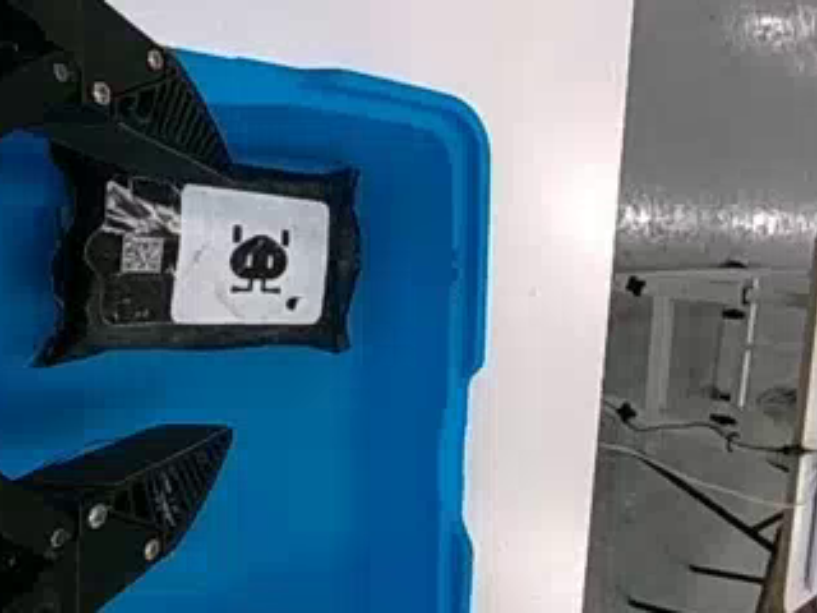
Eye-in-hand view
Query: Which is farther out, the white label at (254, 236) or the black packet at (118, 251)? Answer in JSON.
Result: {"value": "white label"}
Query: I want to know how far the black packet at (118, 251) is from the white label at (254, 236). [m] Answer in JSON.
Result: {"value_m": 0.051}
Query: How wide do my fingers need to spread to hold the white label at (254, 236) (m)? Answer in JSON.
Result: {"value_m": 0.063}
